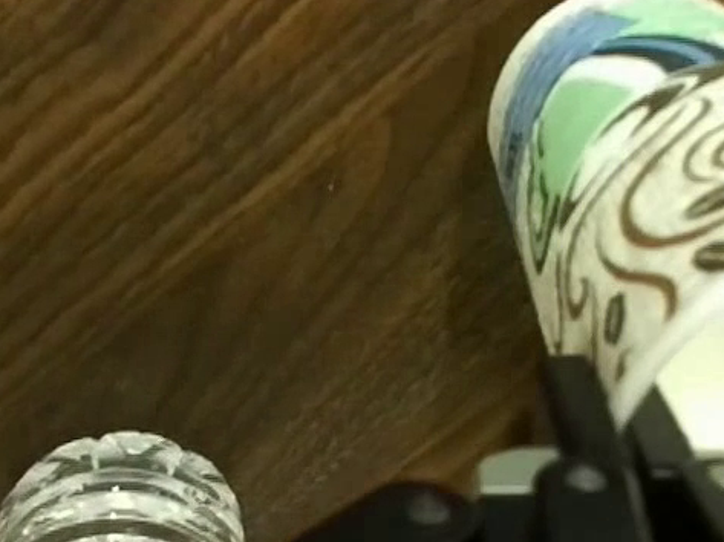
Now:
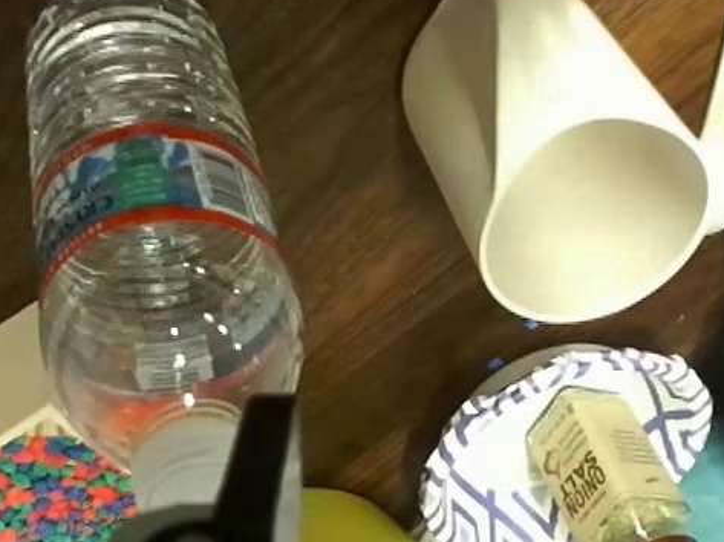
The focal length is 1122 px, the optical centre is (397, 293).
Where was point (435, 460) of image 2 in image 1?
out of view
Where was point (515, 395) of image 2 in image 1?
out of view
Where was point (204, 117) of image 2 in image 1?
out of view
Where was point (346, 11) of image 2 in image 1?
[401, 477]
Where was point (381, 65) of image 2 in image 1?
hidden
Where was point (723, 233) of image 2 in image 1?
out of view
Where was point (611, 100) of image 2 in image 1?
out of view
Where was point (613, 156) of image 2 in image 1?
out of view
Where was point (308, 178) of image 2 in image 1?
out of view
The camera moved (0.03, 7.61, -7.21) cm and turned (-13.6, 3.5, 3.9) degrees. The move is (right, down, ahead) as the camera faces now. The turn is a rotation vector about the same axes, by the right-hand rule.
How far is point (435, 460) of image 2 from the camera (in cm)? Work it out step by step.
Same point in image 1: out of view, so can't triangulate
Estimated depth ≈ 53.7 cm
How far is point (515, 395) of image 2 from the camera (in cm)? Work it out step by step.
Same point in image 1: out of view, so can't triangulate
Estimated depth ≈ 52.6 cm
